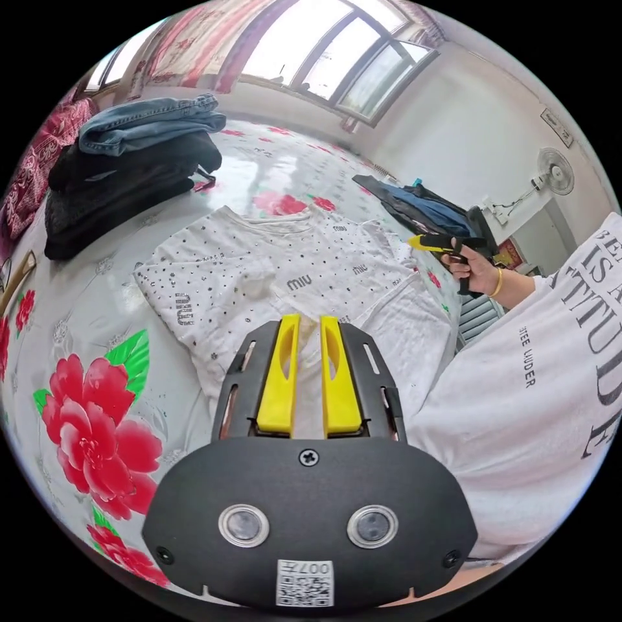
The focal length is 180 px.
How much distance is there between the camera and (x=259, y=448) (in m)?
0.047

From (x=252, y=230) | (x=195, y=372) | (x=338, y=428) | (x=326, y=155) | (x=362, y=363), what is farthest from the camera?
(x=326, y=155)

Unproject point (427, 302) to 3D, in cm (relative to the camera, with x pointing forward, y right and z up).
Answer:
(45.5, 32.5, 4.0)

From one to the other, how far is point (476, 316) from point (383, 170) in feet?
6.468

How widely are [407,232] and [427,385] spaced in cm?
67.2

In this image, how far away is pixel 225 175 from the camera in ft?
1.183

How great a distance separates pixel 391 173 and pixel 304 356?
2.286 metres

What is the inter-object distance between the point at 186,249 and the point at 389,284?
0.414m

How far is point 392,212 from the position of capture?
2.392ft

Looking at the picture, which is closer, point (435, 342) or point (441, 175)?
point (435, 342)

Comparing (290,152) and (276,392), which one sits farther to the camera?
(290,152)

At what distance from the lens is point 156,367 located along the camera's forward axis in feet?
0.480

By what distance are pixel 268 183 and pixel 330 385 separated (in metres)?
0.540

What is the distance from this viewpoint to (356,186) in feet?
2.403

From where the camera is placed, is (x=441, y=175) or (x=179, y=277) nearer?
(x=179, y=277)

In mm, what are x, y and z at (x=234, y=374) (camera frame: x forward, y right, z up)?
(77, -36, -27)

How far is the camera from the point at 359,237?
45.2cm

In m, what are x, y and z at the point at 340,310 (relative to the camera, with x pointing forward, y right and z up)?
(0.298, 0.046, 0.011)

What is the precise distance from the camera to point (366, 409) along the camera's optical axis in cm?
6.5

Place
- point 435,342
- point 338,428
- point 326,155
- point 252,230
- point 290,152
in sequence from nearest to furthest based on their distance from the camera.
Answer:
1. point 338,428
2. point 252,230
3. point 435,342
4. point 290,152
5. point 326,155

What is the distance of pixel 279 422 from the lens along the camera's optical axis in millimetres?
60

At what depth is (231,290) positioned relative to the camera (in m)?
0.228
